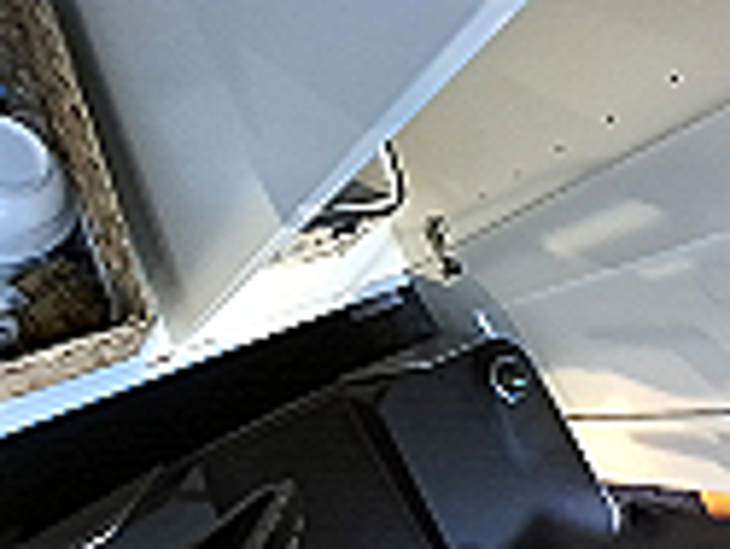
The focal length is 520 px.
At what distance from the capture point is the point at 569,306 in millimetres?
655

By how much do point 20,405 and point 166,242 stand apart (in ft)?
0.84

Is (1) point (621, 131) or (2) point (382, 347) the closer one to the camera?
(1) point (621, 131)

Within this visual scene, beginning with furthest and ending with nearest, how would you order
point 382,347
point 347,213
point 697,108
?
point 382,347 > point 347,213 > point 697,108

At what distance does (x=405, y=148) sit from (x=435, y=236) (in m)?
0.14

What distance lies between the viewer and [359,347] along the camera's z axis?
0.88 meters

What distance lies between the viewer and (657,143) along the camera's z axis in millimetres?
500

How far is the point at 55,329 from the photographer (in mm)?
557

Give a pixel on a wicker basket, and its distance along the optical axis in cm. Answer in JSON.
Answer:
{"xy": [96, 189], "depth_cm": 52.3}

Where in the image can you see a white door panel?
[242,131]

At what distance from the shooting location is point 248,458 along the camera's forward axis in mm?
542

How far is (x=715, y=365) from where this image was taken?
1.781ft

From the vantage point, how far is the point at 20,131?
1.826 feet

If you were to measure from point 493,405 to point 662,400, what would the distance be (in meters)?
0.19

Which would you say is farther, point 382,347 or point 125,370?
point 382,347

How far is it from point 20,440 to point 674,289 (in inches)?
30.53

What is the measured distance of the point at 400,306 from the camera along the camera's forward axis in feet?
3.05

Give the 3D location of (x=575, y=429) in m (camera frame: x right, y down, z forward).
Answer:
(0.295, 0.218, 0.730)

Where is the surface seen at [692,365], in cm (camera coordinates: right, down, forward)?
(35.4, 9.8, 56.4)
